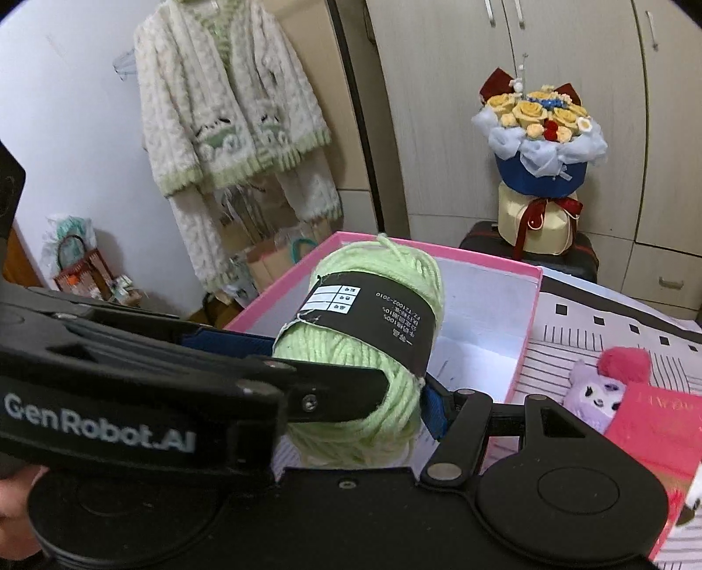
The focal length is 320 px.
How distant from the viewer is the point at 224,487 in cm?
5.1

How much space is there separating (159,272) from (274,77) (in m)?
0.979

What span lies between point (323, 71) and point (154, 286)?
114.1 cm

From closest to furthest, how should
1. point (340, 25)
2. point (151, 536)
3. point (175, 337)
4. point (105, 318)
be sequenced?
point (151, 536), point (105, 318), point (175, 337), point (340, 25)

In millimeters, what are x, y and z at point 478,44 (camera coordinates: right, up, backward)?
(317, 624, -552)

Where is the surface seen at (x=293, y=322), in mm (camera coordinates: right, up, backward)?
(-21, -7, -125)

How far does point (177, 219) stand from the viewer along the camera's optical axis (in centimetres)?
83.7

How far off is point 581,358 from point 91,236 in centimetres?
143.8

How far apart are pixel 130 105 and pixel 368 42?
981 millimetres

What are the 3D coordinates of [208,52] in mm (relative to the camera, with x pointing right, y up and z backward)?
(-375, 680, -626)

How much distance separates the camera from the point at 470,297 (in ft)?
0.913

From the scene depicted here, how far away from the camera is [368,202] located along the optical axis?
1149mm

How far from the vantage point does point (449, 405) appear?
100 millimetres

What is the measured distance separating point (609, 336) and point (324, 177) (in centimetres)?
103.3

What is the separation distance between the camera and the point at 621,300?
0.328 meters

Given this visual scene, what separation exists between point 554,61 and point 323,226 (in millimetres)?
922

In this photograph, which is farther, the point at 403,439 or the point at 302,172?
the point at 302,172

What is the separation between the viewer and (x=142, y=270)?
48.93 inches

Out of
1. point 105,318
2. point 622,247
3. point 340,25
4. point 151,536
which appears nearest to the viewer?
point 151,536

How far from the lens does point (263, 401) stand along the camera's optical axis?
54 mm

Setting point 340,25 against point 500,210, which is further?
point 500,210

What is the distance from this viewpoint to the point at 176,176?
2.296ft

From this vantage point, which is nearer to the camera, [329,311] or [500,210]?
[329,311]
